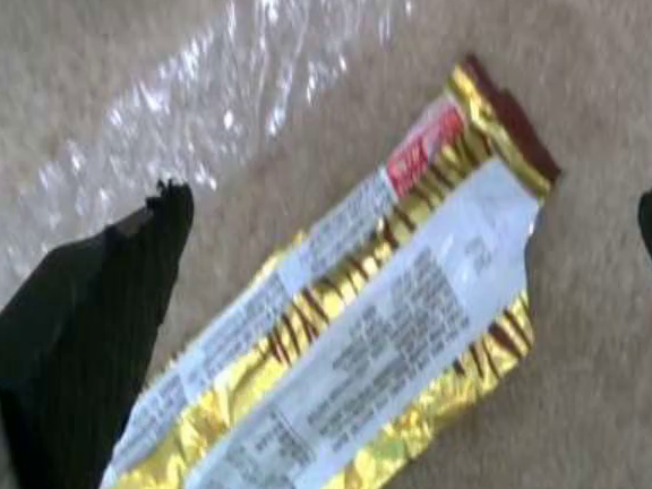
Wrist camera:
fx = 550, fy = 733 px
The point at (340, 22) appears at a camera distance of 21 cm.
Depth comparison of the point at (257, 238) and the point at (25, 426): the farther is the point at (257, 238).
The point at (599, 191) sits 19 cm from the camera.
In this image, the depth of the point at (483, 155) is roughly 19 cm.
From the viewpoint of this photo, the point at (74, 352) is 8 cm away.
In this image, the depth of the point at (623, 219) is roughly 19 cm.
